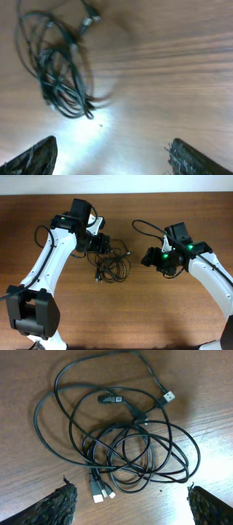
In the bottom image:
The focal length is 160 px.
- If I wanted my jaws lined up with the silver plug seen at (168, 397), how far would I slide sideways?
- Right 1.9 inches
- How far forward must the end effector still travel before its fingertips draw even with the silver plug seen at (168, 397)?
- About 7.1 inches
